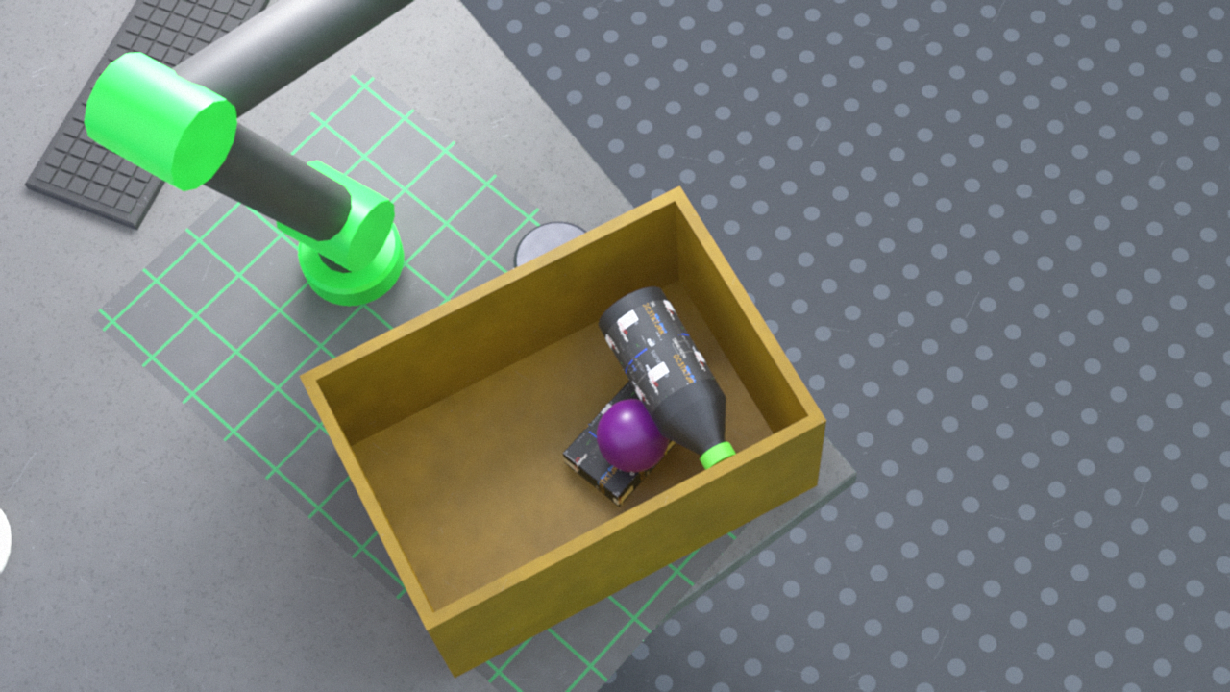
depth at the spot at (779, 544) = 2.57 m
distance camera to the spot at (588, 283) = 1.74 m
distance from the ball @ (630, 437) to the spot at (273, 246) = 0.45 m
distance between the bottle @ (668, 373) and the spot at (878, 552) = 1.00 m
distance camera to the bottle @ (668, 373) = 1.65 m
Euclidean the spot at (547, 415)–the spot at (588, 283) = 0.14 m
the ball @ (630, 437) depth (from camera) = 1.68 m
